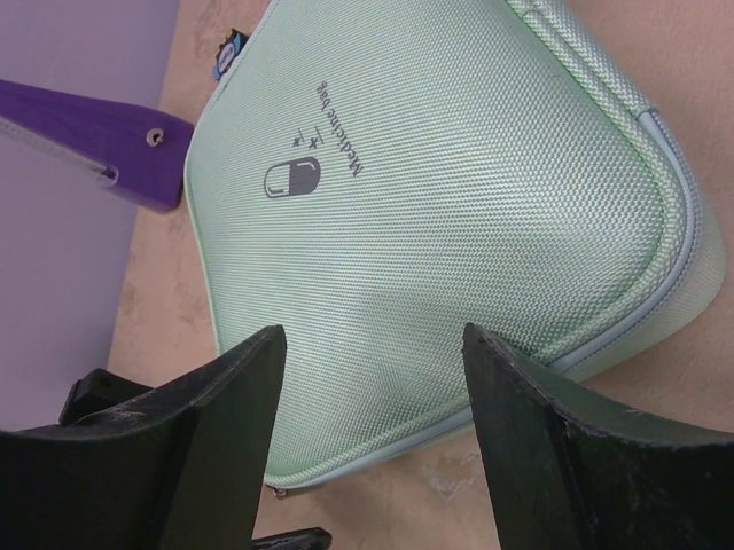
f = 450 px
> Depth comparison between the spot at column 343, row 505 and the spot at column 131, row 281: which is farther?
spot at column 131, row 281
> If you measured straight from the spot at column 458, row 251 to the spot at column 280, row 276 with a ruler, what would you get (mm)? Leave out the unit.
98
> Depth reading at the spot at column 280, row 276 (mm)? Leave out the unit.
216
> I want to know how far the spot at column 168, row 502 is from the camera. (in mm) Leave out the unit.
68
